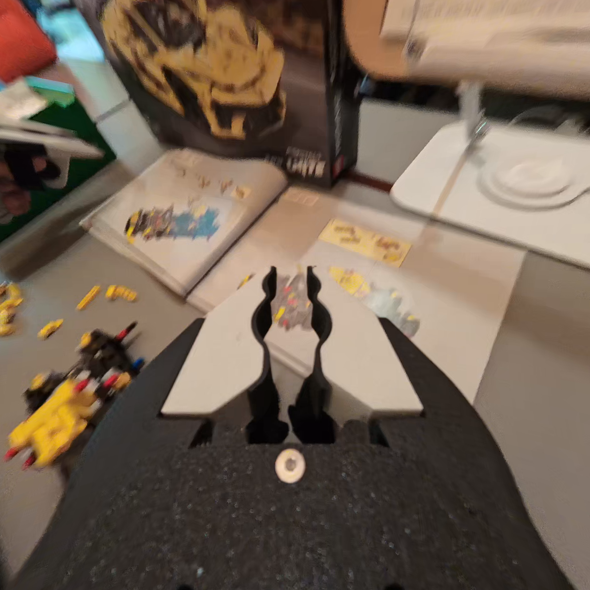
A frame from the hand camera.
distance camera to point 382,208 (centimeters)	27.8
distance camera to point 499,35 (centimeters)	14.0
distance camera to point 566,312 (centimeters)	18.8
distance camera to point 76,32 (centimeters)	329.6
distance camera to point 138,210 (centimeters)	35.9
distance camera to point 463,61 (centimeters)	14.6
